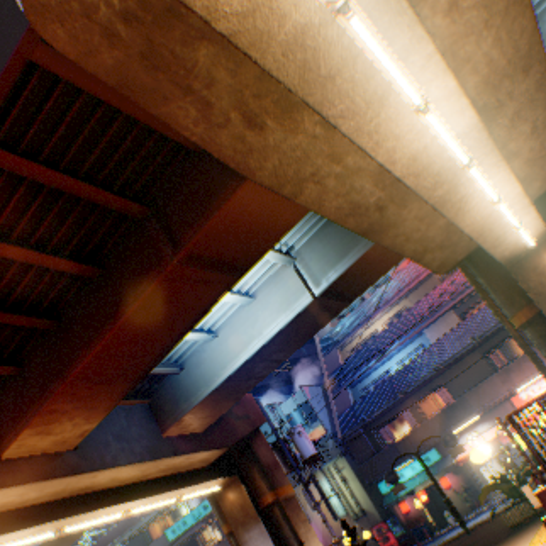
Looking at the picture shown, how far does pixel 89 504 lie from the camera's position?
1523cm

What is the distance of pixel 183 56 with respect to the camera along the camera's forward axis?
22.8ft

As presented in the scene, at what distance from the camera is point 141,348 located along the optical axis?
40.5ft

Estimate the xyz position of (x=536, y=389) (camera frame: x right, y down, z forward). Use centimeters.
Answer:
(1379, 612, 2726)

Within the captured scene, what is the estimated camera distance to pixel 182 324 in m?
12.5

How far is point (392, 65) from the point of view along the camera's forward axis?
6.95 meters

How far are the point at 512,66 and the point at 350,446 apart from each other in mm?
25986

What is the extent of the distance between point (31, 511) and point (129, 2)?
508 inches

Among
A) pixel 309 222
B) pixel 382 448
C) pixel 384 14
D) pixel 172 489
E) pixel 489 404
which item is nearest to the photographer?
pixel 384 14

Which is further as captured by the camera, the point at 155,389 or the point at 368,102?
the point at 155,389

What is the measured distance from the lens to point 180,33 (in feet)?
22.2

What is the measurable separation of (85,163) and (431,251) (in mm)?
8605

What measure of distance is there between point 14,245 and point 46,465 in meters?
6.52

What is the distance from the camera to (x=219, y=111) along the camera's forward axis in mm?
7550

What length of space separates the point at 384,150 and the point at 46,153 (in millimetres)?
5446

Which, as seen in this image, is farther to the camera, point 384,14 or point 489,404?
point 489,404

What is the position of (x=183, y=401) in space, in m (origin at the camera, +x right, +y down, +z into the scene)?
(-2.85, 4.18, 17.09)

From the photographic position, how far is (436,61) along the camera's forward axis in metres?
7.50

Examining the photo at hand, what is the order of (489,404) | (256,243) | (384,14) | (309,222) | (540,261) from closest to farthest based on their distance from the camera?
(384,14) < (256,243) < (309,222) < (540,261) < (489,404)

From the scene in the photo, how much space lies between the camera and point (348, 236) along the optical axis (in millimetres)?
14706

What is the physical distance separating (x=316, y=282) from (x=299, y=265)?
2.48 ft

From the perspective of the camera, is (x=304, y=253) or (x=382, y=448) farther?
(x=382, y=448)

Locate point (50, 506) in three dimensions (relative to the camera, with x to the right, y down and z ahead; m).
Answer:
(-6.19, 6.50, 14.37)
